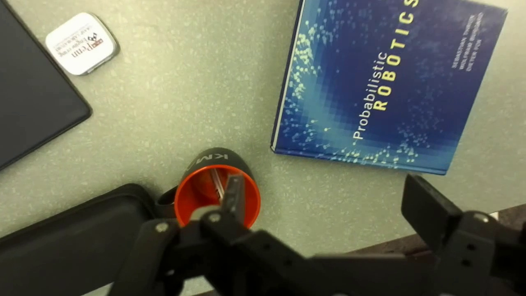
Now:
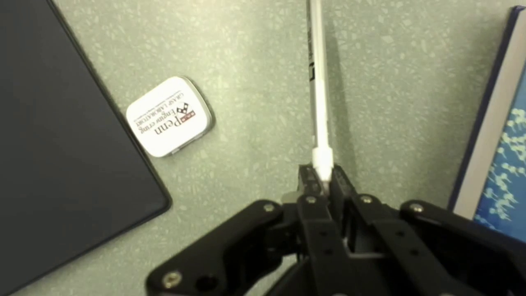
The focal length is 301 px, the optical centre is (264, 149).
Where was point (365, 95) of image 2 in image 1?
[223, 28]
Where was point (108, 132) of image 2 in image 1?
[31, 57]
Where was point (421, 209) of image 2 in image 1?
on the gripper
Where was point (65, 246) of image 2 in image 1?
[4, 152]
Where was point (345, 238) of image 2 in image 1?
on the gripper
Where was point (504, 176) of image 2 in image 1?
[298, 73]
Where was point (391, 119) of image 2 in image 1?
[241, 44]
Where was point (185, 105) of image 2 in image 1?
[94, 34]
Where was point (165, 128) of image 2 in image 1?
[80, 52]
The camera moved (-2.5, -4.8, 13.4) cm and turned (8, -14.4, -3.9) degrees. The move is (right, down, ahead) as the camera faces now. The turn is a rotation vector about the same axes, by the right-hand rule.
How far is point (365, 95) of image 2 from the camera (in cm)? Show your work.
In image 1: (223, 28)
Lens distortion: small
Without the rotation = (223, 28) rotated by (-8, 14.4, 3.9) degrees = (306, 75)
Disparity in x = 306 − 365 = -59 px
Pixels from centre = 306 − 264 = 42 px
Depth = (focal length × move right − pixels from centre × move ahead) ÷ disparity = (301 × (-2.5) − 42 × 13.4) ÷ (-59) = (-752.5 − 562.8) ÷ (-59) = -1315.3 ÷ (-59) = 22.3 cm
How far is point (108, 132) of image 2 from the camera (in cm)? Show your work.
In image 1: (31, 57)
Lens distortion: small
Without the rotation = (31, 57) rotated by (-8, 14.4, 3.9) degrees = (143, 100)
Disparity in x = 143 − 108 = 35 px
Pixels from centre = 143 − 264 = -121 px
Depth = (focal length × move right − pixels from centre × move ahead) ÷ disparity = (301 × (-2.5) − (-121) × 13.4) ÷ 35 = (-752.5 − (-1621.4)) ÷ 35 = 868.9 ÷ 35 = 24.8 cm
